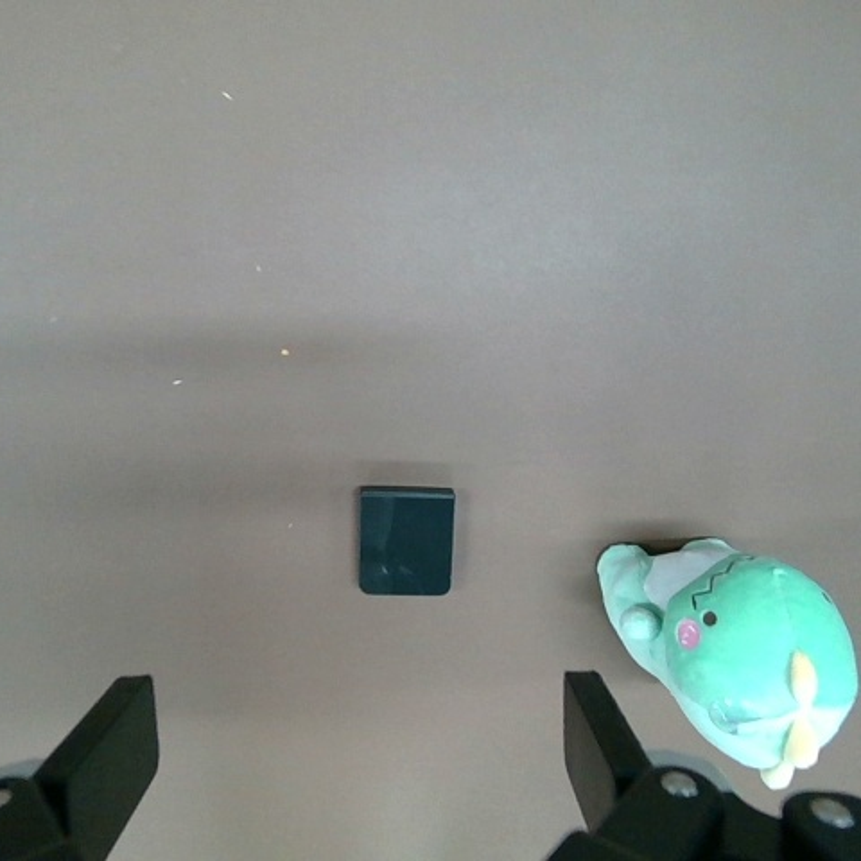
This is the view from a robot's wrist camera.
the toy ahead of fingertips along the tool axis: 206 mm
left or right from the gripper to the toy: right
